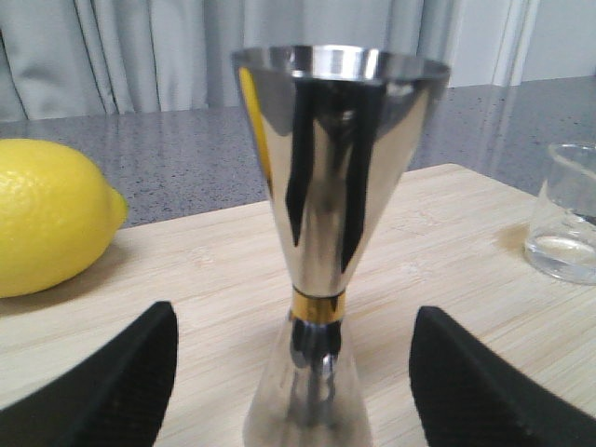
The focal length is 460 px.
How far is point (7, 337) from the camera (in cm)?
17.9
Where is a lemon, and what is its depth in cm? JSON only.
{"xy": [62, 214], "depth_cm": 18.3}
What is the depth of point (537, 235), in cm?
25.6
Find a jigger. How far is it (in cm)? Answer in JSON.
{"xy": [338, 114], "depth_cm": 8.3}
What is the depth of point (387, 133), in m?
0.088
